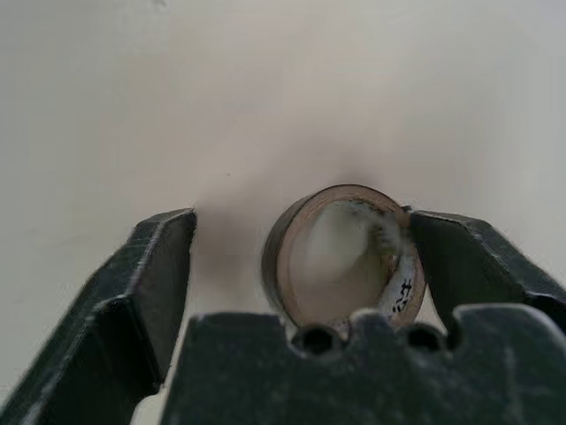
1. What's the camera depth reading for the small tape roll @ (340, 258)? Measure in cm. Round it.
Approx. 11 centimeters.
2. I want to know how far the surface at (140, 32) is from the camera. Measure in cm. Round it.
Approx. 10 centimeters.
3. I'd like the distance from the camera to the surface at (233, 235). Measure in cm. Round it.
Approx. 11 centimeters.
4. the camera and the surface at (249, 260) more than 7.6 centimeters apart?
Yes.
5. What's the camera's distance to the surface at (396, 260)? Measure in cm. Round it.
Approx. 11 centimeters.
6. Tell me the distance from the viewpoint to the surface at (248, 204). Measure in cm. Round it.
Approx. 11 centimeters.
